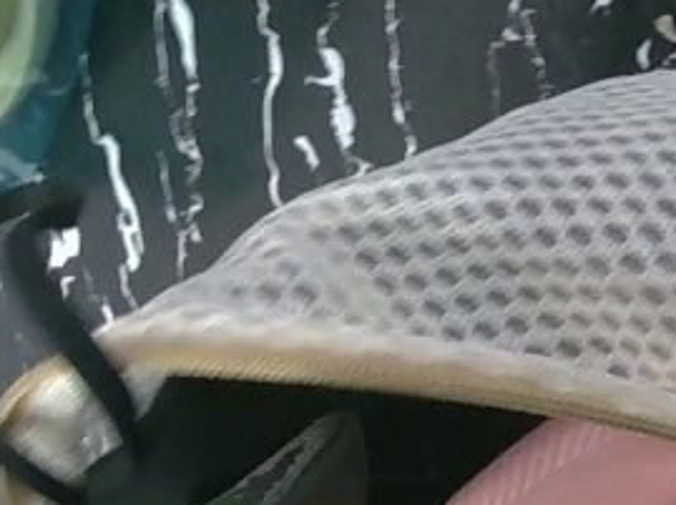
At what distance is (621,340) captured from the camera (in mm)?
127

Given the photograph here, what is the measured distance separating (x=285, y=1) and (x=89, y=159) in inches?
5.32

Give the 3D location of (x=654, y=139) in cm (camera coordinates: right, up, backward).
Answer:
(4.6, 1.7, -14.0)

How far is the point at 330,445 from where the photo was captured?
0.13 metres

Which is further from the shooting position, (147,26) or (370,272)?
(147,26)

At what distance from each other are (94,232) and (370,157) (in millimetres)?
164

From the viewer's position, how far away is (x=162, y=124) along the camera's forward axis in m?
0.37

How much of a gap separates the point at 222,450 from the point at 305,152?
168 mm

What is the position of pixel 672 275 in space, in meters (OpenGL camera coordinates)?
(0.045, -0.003, -0.127)

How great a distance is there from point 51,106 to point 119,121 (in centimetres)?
3.6

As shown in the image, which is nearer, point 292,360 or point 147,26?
point 292,360

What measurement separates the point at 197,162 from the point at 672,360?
254mm

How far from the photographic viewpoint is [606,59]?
23.1 cm

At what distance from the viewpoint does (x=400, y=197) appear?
5.62 inches

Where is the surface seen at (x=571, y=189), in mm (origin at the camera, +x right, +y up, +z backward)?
(32, 9, -135)

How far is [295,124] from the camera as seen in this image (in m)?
0.32

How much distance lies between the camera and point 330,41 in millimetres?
297

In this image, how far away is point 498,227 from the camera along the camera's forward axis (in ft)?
0.44

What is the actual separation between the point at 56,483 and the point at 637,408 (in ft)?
0.35

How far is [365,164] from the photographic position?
299mm
